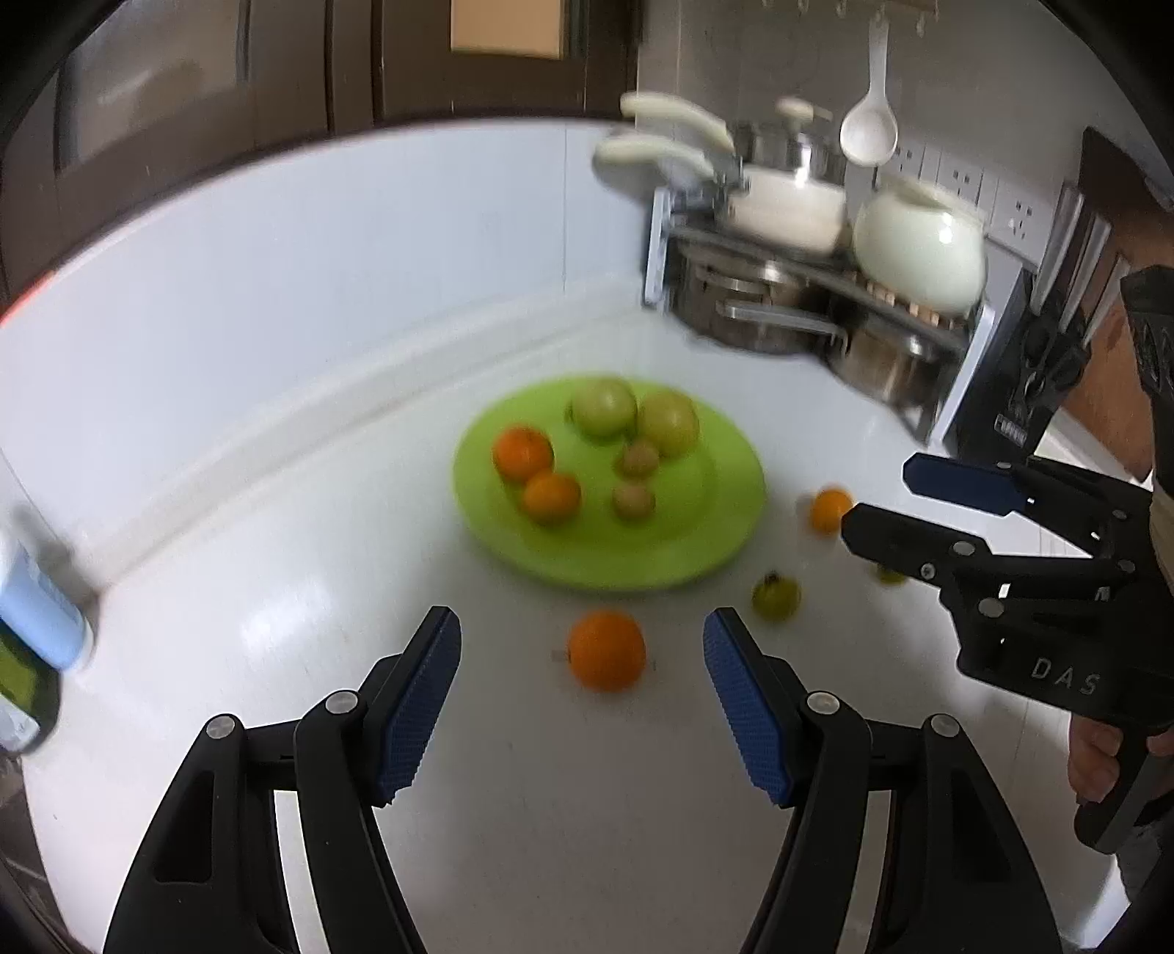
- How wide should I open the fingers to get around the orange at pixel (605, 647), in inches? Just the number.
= 1.4
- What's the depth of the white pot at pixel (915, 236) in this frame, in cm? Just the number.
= 28.0
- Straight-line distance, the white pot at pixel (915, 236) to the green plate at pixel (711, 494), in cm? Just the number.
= 32.6
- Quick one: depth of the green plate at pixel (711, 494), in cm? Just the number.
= 31.1
